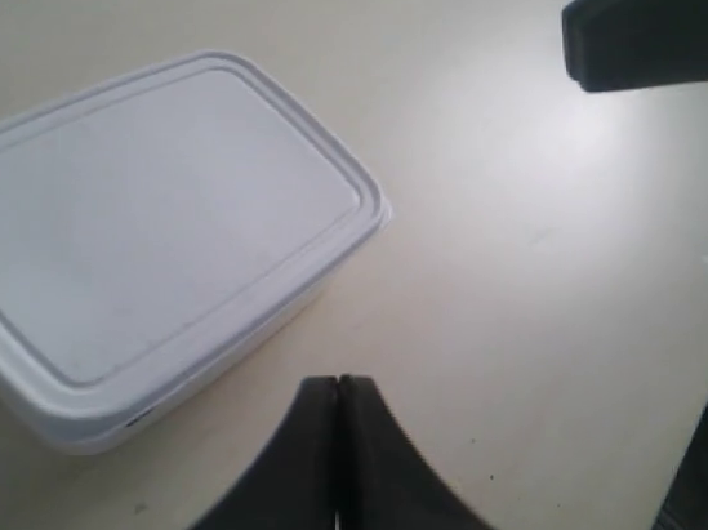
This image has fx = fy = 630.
What is the depth value of pixel column 236, row 34? 42.7 centimeters
Which is further into the scene, pixel column 18, row 94 or pixel column 213, row 316? Pixel column 18, row 94
whether pixel column 565, row 372 is farther from the viewer than pixel column 79, row 490
(yes/no) Yes
Distance of pixel column 706, row 355 relative to pixel column 18, row 94? 43.3 centimeters
